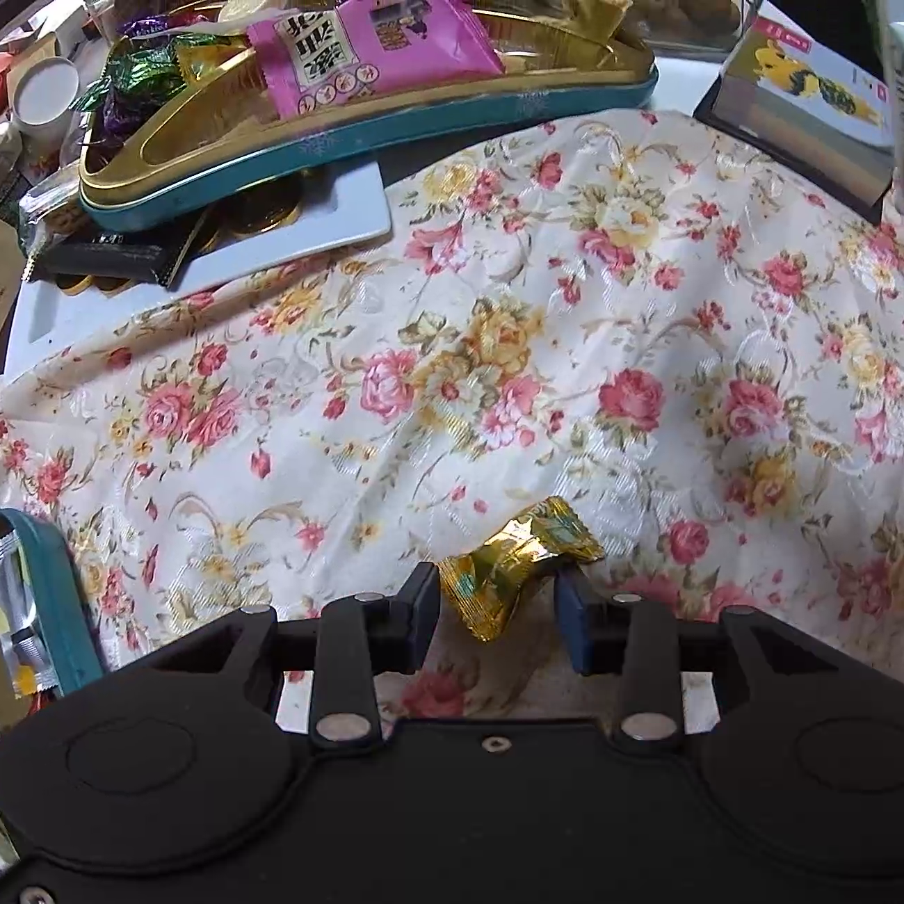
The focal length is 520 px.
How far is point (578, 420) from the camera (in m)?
0.185
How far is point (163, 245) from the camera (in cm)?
18.3
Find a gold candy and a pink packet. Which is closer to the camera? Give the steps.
Gold candy: pixel (484, 582), depth ≈ 14.5 cm
Pink packet: pixel (360, 48), depth ≈ 17.2 cm
Compare the depths: 14.5 < 17.2
Closer to the camera: gold candy
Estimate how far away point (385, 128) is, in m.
0.187
